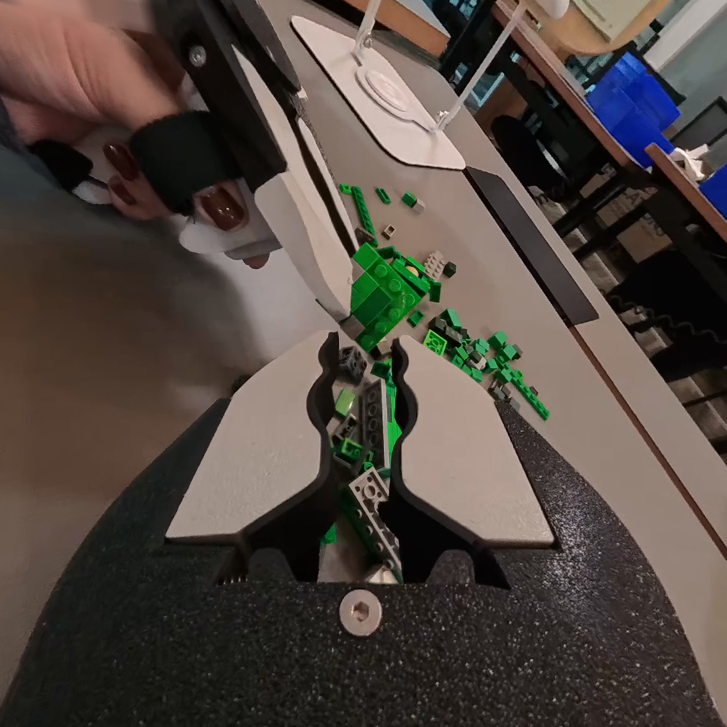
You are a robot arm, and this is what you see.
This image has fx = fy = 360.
1. Between the point at column 578, row 519 and the table at pixel column 584, row 424, what's closest to the camera?
(1) the point at column 578, row 519
(2) the table at pixel column 584, row 424
1
2. Between the point at column 498, row 327 and the point at column 177, row 311, what's closest to the camera?
(1) the point at column 498, row 327
(2) the point at column 177, row 311
2
3. Between the point at column 721, row 374 and the point at column 424, row 199, what's closest to the camera?
(1) the point at column 424, row 199
(2) the point at column 721, row 374
1
4. distance camera the point at column 88, row 331
(1) 15 centimetres
(2) 25 centimetres
1
5. I want to know how far the point at column 165, row 200 is from the camera.
(1) 13 centimetres
(2) 2 centimetres
(3) 3 centimetres
(4) 7 centimetres
1
